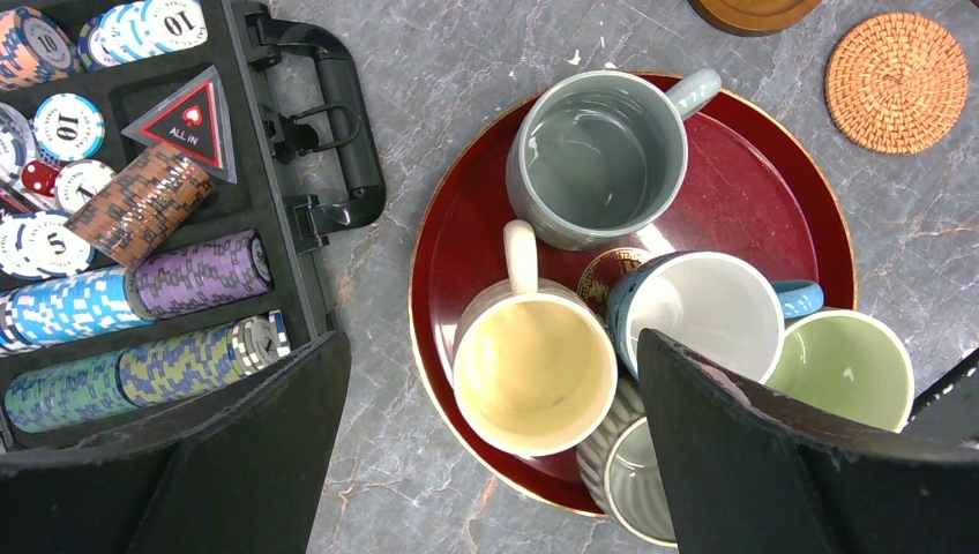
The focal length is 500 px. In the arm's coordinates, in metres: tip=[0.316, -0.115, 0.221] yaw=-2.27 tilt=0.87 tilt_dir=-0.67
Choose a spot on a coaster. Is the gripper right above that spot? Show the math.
Coaster: pixel (898, 72)
Going straight down, the gripper lands at: (499, 310)
Offset right in the image ≈ 0.279 m
Offset up in the image ≈ 0.160 m
Image right, in the arm's axes = (cos(yaw), sin(yaw)) = (cos(-2.27), sin(-2.27)) = (-0.644, -0.765)
Image up, in the arm's axes = (-sin(yaw), cos(yaw)) = (0.765, -0.644)
Move = offset right × image right + offset up × image up = 0.279 × (-0.644, -0.765) + 0.160 × (0.765, -0.644) = (-0.057, -0.316) m
New position = tip + move = (0.316, -0.115) + (-0.057, -0.316) = (0.259, -0.431) m
Length of the move = √((-0.057)² + (-0.316)²) = 0.321 m
Lined up (within 0.02 m)? 0.321 ≥ 0.02, so no
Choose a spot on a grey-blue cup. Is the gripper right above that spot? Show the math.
Grey-blue cup: pixel (596, 162)
Going straight down, the gripper lands at: (499, 310)
Offset right in the image ≈ 0.065 m
Offset up in the image ≈ 0.098 m
Image right, in the arm's axes = (cos(yaw), sin(yaw)) = (cos(-2.27), sin(-2.27)) = (-0.644, -0.765)
Image up, in the arm's axes = (-sin(yaw), cos(yaw)) = (0.765, -0.644)
Move = offset right × image right + offset up × image up = 0.065 × (-0.644, -0.765) + 0.098 × (0.765, -0.644) = (0.033, -0.113) m
New position = tip + move = (0.316, -0.115) + (0.033, -0.113) = (0.349, -0.228) m
Length of the move = √(0.033² + (-0.113)²) = 0.118 m
Lined up (within 0.02 m)? 0.118 ≥ 0.02, so no
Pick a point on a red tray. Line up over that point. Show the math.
Red tray: pixel (753, 210)
Going straight down, the gripper lands at: (499, 310)
Offset right in the image ≈ 0.179 m
Offset up in the image ≈ 0.064 m
Image right, in the arm's axes = (cos(yaw), sin(yaw)) = (cos(-2.27), sin(-2.27)) = (-0.644, -0.765)
Image up, in the arm's axes = (-sin(yaw), cos(yaw)) = (0.765, -0.644)
Move = offset right × image right + offset up × image up = 0.179 × (-0.644, -0.765) + 0.064 × (0.765, -0.644) = (-0.066, -0.178) m
New position = tip + move = (0.316, -0.115) + (-0.066, -0.178) = (0.250, -0.293) m
Length of the move = √((-0.066)² + (-0.178)²) = 0.190 m
Lined up before moving (within 0.02 m)? 0.190 ≥ 0.02, so no
